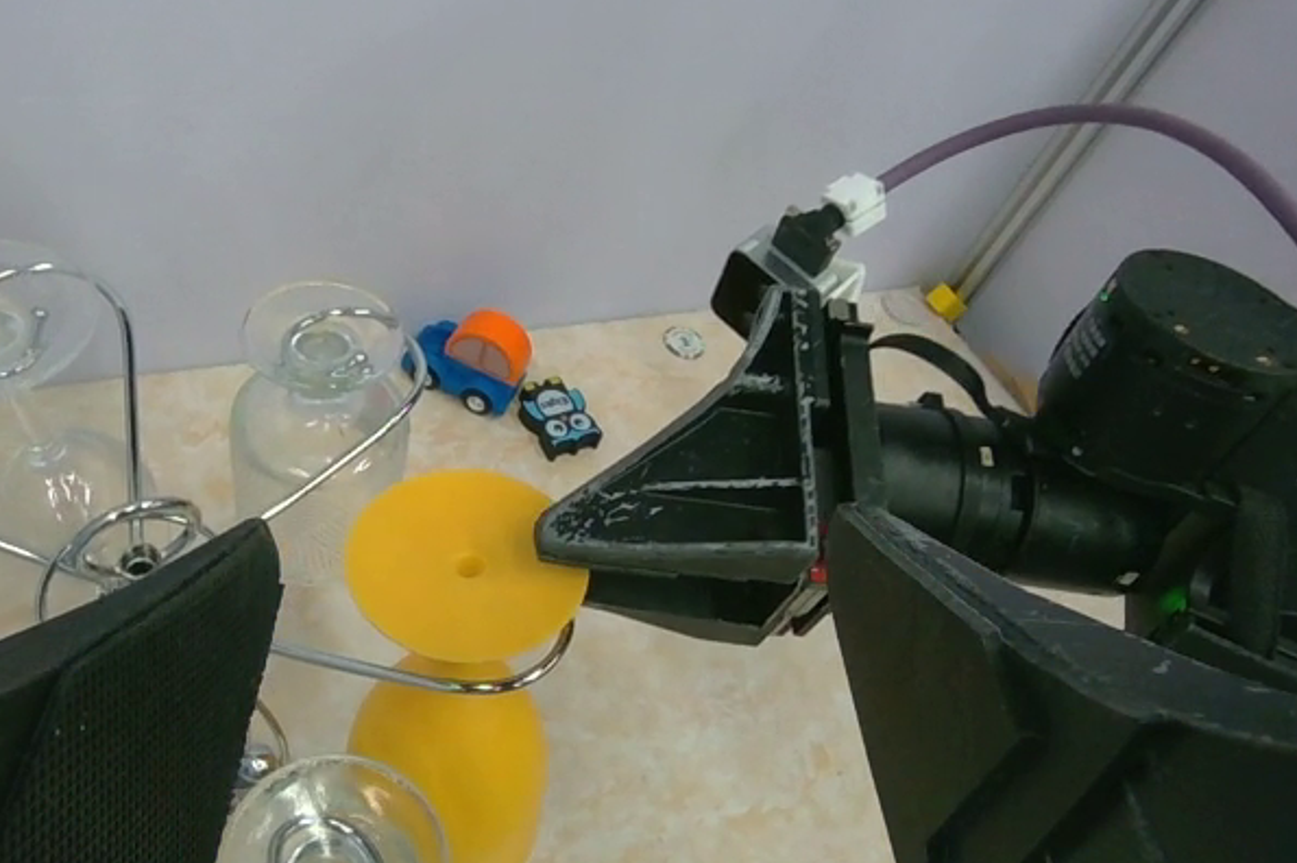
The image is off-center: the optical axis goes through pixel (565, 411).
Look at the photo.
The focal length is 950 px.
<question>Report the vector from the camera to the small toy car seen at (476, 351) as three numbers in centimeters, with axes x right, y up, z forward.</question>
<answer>(-7.0, 4.8, 74.8)</answer>
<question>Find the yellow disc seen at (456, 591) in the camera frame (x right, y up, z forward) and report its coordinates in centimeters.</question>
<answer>(-3.2, -5.3, 28.0)</answer>
